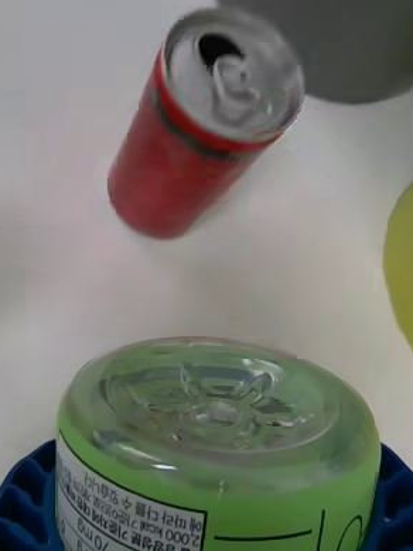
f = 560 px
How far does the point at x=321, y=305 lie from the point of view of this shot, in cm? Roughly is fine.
29 cm
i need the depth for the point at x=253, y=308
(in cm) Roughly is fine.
28 cm
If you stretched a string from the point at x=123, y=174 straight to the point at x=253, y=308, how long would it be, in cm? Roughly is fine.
9 cm
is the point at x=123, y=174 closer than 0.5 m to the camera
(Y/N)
Y
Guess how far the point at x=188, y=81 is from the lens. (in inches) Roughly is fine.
7 in
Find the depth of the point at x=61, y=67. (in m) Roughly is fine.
0.28 m
